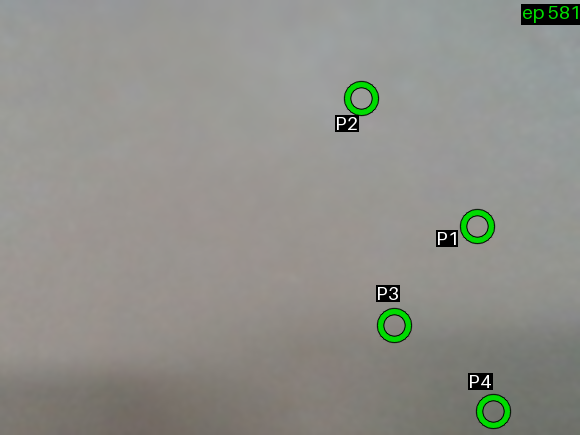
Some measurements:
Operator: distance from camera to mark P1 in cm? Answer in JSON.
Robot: {"result_cm": 14.7}
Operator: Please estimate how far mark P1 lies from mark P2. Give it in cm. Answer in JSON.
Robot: {"result_cm": 3.3}
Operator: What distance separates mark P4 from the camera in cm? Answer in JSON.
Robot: {"result_cm": 14.7}
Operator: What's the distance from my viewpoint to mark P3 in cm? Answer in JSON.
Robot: {"result_cm": 14.4}
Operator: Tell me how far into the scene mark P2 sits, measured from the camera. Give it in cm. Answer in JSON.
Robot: {"result_cm": 14.4}
